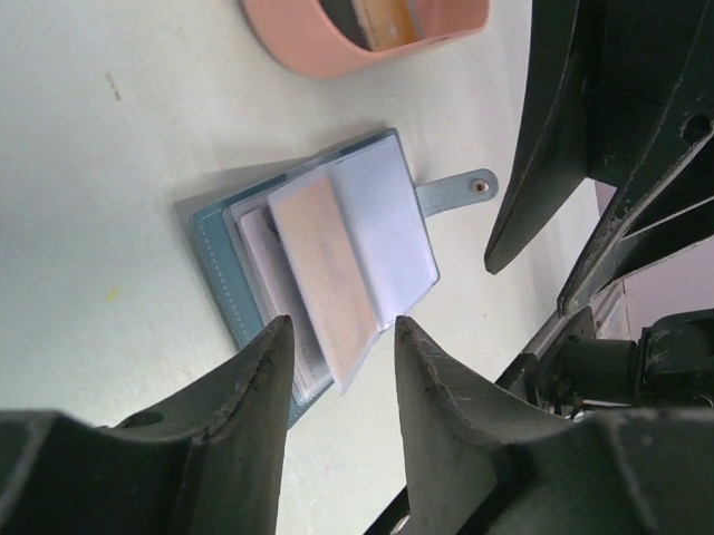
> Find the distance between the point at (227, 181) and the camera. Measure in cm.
roughly 20.3 cm
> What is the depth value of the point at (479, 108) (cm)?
roughly 39.6 cm
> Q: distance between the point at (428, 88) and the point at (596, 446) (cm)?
roughly 33.5 cm
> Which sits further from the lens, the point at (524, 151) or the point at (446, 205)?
the point at (446, 205)
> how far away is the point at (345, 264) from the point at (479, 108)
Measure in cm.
roughly 22.8 cm
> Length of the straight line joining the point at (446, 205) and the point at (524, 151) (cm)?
roughly 10.2 cm
